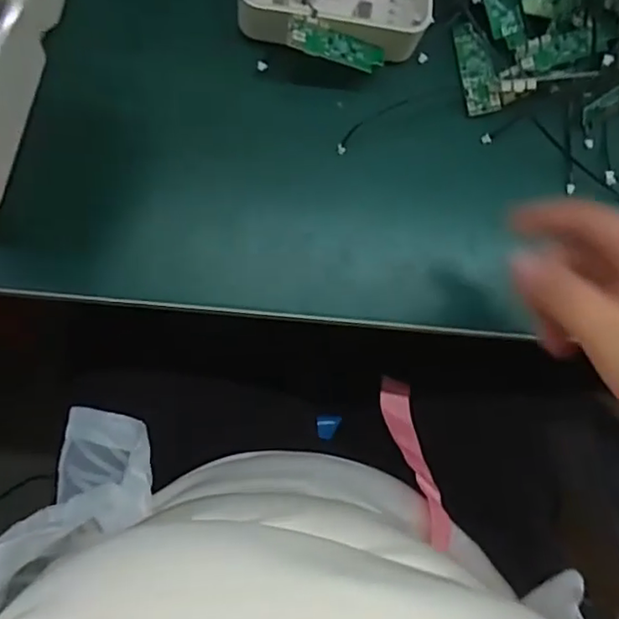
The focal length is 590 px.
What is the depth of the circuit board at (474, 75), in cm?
41.6
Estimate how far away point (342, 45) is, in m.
0.383
